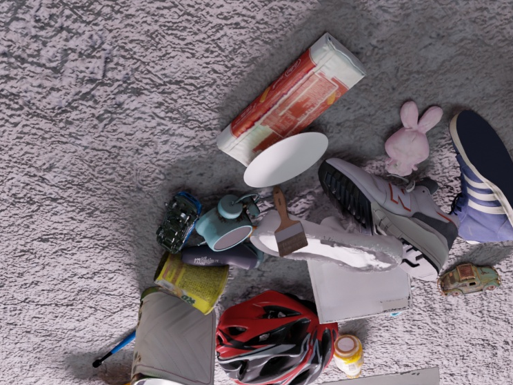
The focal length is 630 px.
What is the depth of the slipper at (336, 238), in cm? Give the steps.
Edges: (255, 229), (400, 263)
True size parallel to the image plane ~ 22.7 cm
Size in the image = sqrt((400 - 255)**2 + (263 - 229)**2) = 149 px
Depth = focal length * true size / size in the image = 630 * 22.7 / 149 = 96.0 cm
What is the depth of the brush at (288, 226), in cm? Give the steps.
Edges: (276, 185), (293, 252)
True size parallel to the image plane ~ 10.4 cm
Size in the image = sqrt((293 - 276)**2 + (252 - 185)**2) = 69 px
Depth = focal length * true size / size in the image = 630 * 10.4 / 69 = 95.0 cm
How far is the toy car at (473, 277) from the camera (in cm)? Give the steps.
Edges: (437, 286), (499, 275)
True size parallel to the image plane ~ 11.3 cm
Size in the image = sqrt((499 - 437)**2 + (286 - 275)**2) = 63 px
Depth = focal length * true size / size in the image = 630 * 11.3 / 63 = 113.0 cm
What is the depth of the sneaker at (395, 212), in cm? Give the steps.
Edges: (325, 159), (442, 267)
True size parallel to the image plane ~ 24.3 cm
Size in the image = sqrt((442 - 325)**2 + (267 - 159)**2) = 159 px
Depth = focal length * true size / size in the image = 630 * 24.3 / 159 = 96.3 cm
